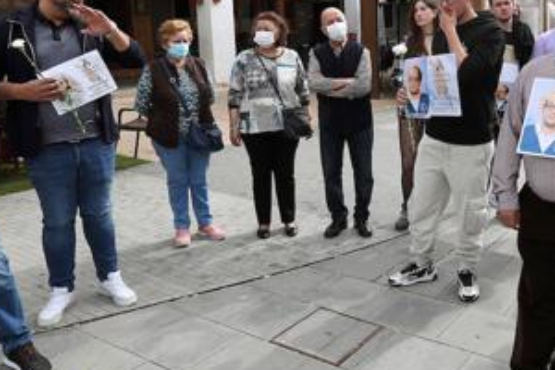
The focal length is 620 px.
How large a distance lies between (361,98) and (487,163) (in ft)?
5.09

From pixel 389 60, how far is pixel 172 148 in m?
13.3

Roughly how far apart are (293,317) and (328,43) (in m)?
2.35

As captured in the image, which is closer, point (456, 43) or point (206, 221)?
point (456, 43)

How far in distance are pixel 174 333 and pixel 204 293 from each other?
584mm

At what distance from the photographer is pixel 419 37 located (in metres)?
4.50

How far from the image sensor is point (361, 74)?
5.10 metres

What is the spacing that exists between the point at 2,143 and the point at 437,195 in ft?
19.5

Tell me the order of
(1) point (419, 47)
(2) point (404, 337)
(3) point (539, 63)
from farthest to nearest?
(1) point (419, 47) > (2) point (404, 337) > (3) point (539, 63)

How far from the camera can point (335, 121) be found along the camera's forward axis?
5.19 metres

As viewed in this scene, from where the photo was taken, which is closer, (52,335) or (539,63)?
(539,63)

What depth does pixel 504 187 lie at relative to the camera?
277cm

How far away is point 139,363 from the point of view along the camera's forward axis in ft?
12.0

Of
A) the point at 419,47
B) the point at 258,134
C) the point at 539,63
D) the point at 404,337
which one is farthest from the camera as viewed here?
the point at 258,134

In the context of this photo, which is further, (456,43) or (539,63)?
(456,43)

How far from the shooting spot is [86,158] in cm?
401

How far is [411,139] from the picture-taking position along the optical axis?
218 inches

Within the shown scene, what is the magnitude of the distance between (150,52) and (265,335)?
18.6m

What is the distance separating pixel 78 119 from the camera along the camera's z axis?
3.92 meters

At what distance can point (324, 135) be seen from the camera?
531cm

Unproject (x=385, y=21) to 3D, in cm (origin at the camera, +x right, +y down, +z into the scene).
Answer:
(445, -677, 2478)

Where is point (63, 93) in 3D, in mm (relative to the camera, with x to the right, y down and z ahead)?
(-1152, -526, 3741)

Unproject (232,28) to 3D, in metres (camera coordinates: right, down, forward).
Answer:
(-1.22, -4.44, 17.79)
